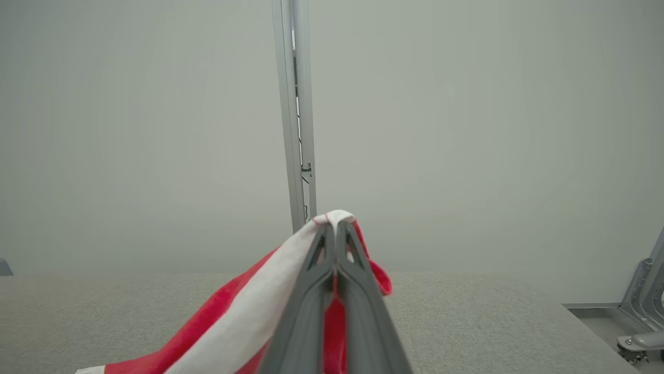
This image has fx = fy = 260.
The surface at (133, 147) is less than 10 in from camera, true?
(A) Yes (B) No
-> B
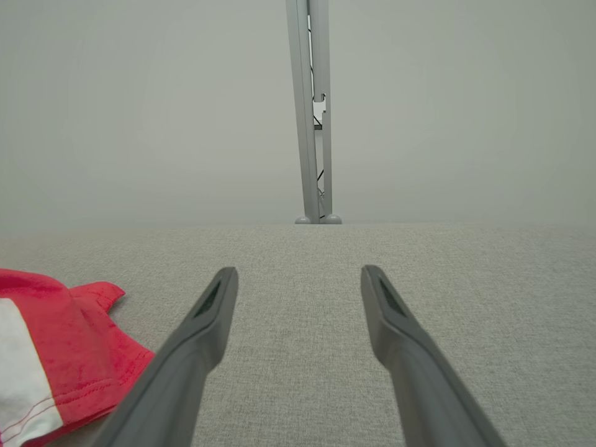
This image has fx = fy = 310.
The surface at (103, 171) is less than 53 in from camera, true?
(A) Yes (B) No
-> A
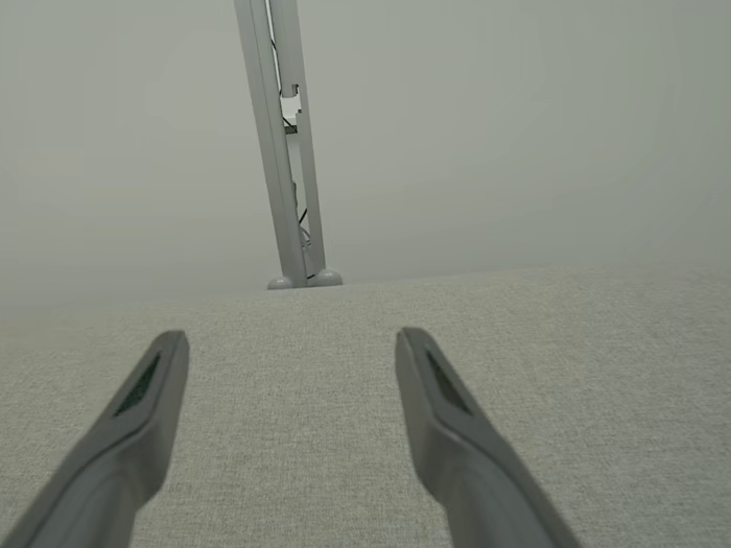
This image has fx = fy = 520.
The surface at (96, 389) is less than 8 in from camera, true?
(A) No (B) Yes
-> A
